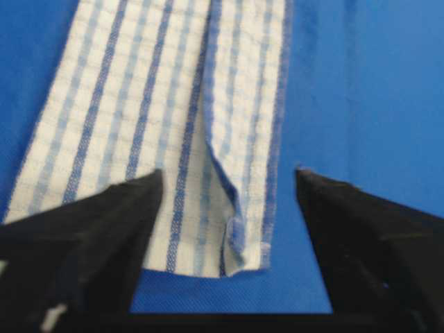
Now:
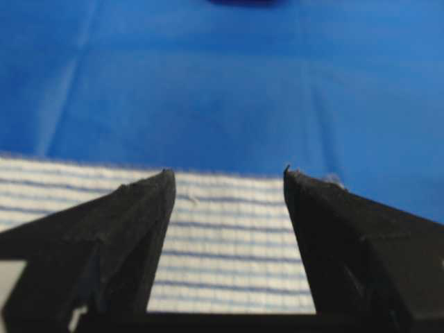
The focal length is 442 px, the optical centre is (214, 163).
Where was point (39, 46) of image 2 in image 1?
out of view
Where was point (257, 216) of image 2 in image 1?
out of view
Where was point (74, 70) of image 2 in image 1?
out of view
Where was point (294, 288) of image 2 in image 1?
[279, 0]
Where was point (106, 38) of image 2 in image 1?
out of view
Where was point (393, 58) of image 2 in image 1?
out of view
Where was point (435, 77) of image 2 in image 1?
out of view
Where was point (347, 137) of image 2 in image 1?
out of view
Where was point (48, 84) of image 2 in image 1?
out of view
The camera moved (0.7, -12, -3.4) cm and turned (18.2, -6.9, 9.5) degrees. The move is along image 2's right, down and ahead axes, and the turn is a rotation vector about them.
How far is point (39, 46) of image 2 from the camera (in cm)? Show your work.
Same point in image 1: out of view, so can't triangulate
Estimated depth ≈ 53.6 cm
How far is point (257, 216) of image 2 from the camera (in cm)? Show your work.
Same point in image 1: out of view, so can't triangulate
Estimated depth ≈ 38.6 cm
